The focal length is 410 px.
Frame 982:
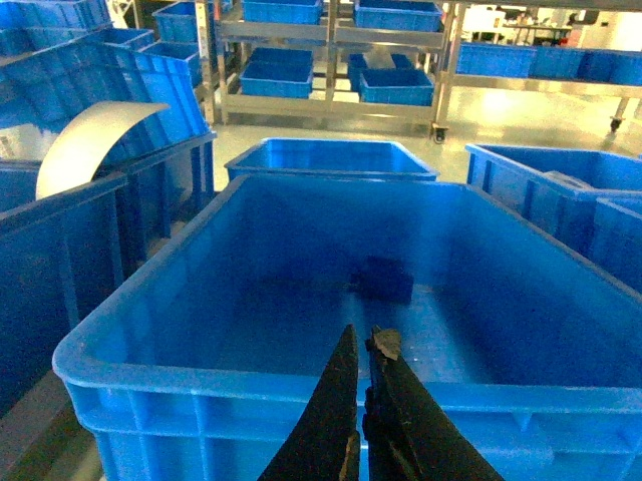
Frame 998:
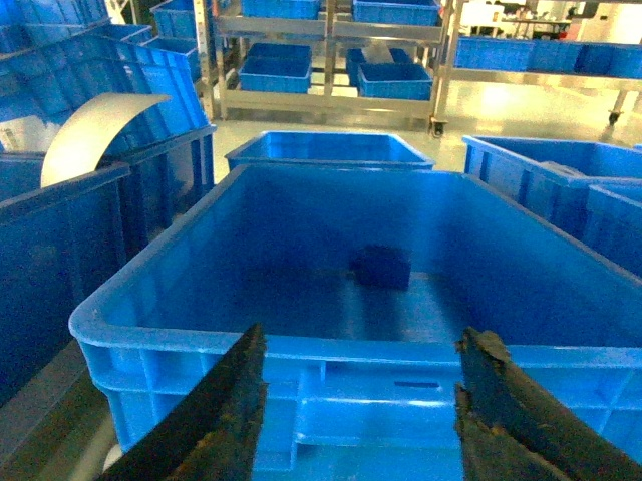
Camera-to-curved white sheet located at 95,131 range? It's about 0.496 meters away.
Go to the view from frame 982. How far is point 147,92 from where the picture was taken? About 0.674 meters from the camera.
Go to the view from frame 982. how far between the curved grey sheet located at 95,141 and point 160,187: Roughly 0.199 meters in a straight line.
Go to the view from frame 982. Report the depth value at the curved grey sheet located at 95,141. Estimated at 0.485 meters.
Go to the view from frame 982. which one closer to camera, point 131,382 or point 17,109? It looks like point 131,382 is nearer.
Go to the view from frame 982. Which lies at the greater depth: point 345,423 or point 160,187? Point 160,187 is further away.
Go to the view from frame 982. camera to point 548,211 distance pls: The camera is 0.616 meters from point 548,211.
